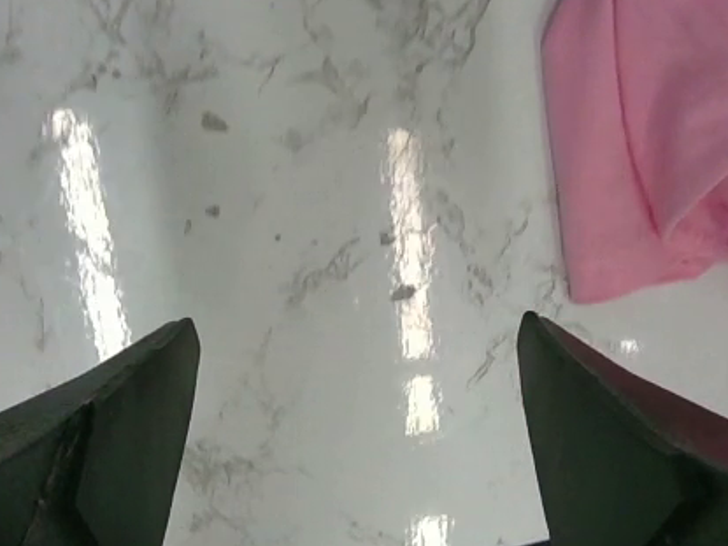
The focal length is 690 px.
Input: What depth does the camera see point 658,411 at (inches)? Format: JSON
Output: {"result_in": 3.7}
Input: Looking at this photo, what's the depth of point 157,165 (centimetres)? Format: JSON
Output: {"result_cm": 25.7}
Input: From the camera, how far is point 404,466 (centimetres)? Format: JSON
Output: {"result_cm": 31.5}
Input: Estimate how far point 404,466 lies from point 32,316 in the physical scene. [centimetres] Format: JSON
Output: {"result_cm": 17.0}
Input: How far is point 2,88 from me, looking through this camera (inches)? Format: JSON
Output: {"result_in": 9.4}
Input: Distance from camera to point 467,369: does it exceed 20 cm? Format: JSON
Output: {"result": true}
